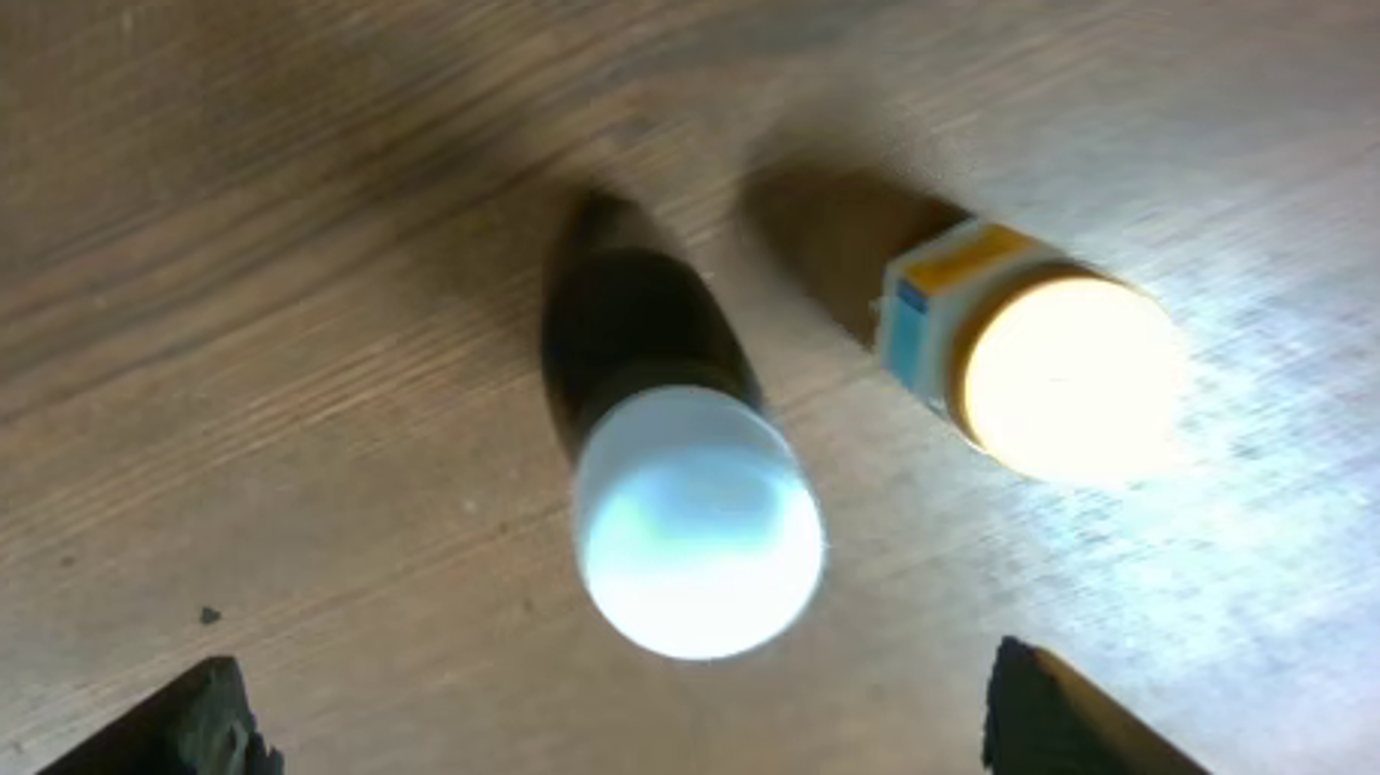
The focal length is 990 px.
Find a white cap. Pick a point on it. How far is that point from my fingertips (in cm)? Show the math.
Where the fingertips would meet: at (579, 715), depth ≈ 9.5 cm
White cap: at (700, 534), depth ≈ 11.6 cm
Forward = object depth - fingertip depth = 11.6 - 9.5 = 2.1 cm
Right of the fingertips ≈ 1.4 cm
Down from the fingertips ≈ -1.4 cm
Straight-line distance = √(forward² + right² + down²) = √(2.1² + 1.4² + (-1.4)²) = 2.9 cm
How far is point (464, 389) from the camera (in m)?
0.229
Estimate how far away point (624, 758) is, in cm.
26.1
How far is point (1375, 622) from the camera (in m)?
0.254
